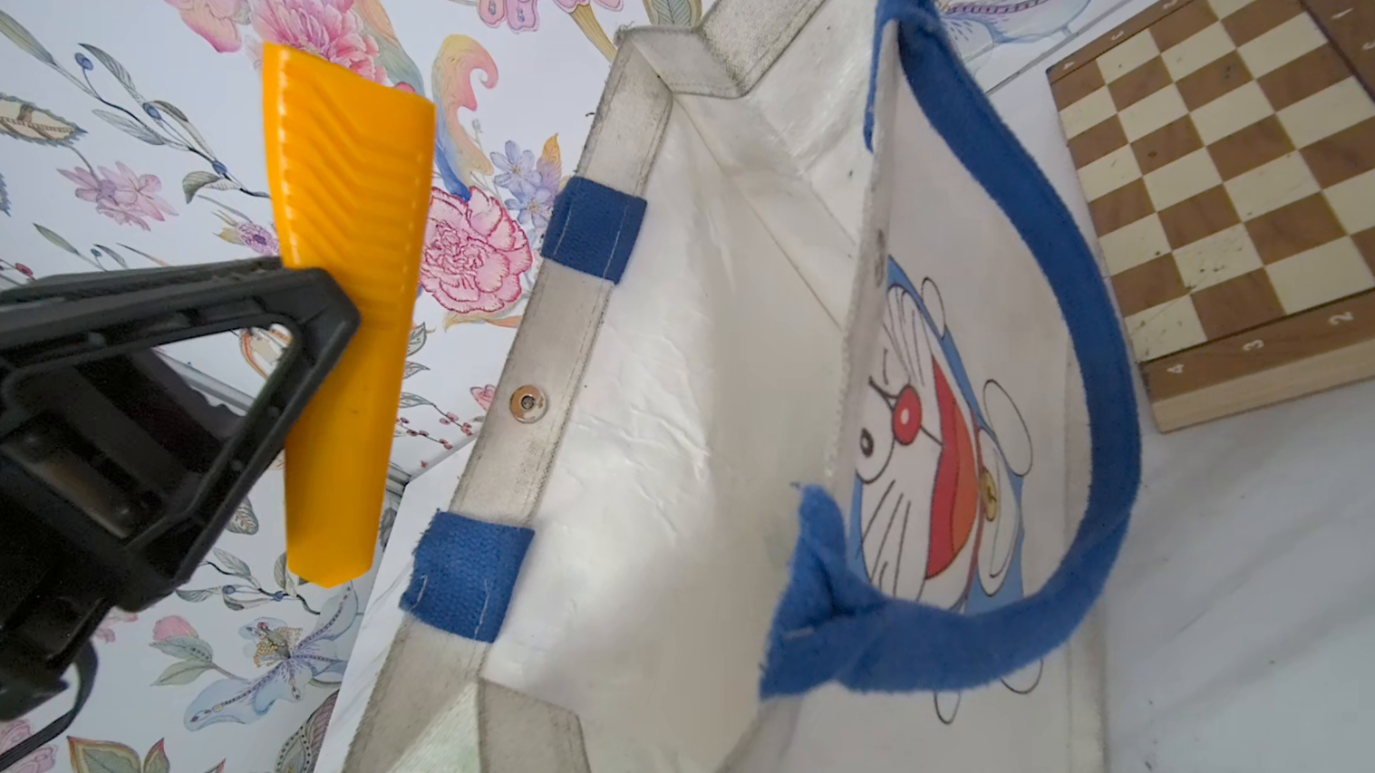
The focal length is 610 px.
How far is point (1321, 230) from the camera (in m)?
0.246
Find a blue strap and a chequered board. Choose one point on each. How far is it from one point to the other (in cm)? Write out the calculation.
Blue strap: at (595, 217), depth ≈ 26.0 cm
Chequered board: at (1266, 202), depth ≈ 26.4 cm
Offset in the image plane ≈ 29.1 cm
Depth offset = 26.4 - 26.0 = 0.4 cm
Distance = √(offset in the image plane² + depth offset²) = √(29.1² + 0.4²) = 29.1 cm
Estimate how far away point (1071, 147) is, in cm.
34.3
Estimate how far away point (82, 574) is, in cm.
14.5
